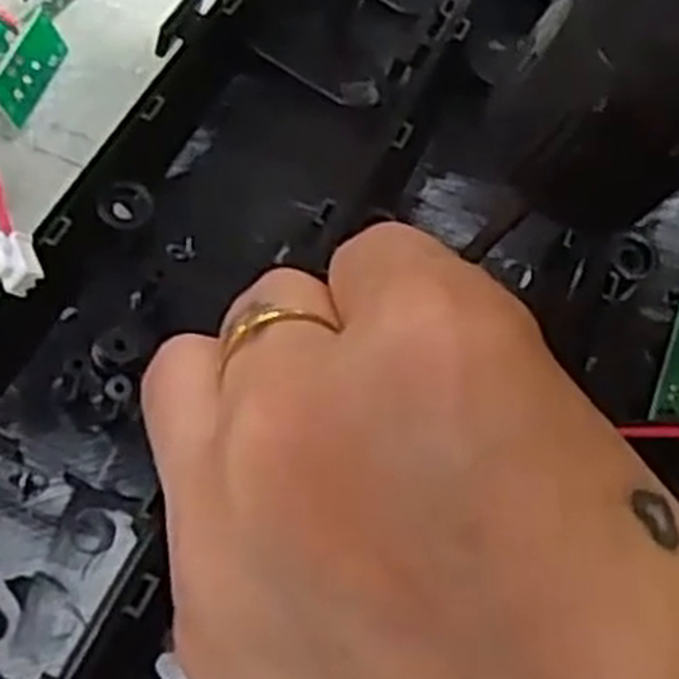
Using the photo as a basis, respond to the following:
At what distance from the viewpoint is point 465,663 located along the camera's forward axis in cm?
12.5

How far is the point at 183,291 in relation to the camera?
237 mm

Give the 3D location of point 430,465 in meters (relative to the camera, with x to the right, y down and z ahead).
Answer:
(0.011, 0.014, 0.127)

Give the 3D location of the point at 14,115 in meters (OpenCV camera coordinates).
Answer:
(-0.078, -0.054, 0.256)

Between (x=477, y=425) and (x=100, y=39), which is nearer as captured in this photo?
(x=477, y=425)

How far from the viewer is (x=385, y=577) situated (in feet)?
0.41

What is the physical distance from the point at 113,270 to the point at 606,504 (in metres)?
0.14

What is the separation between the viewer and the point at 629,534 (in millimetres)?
131

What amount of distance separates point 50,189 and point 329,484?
0.15 meters

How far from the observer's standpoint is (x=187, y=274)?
23.9 centimetres

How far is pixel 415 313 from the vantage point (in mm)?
133

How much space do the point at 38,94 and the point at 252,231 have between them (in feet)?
0.22

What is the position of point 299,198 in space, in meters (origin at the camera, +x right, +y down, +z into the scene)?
(-0.009, -0.033, 0.250)

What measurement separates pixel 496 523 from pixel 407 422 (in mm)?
15

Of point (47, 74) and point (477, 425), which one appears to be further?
point (47, 74)

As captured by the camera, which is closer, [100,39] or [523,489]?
[523,489]

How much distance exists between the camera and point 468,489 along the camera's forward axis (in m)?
0.13

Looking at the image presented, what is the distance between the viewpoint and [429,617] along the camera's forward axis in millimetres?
126

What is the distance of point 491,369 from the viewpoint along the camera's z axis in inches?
5.14
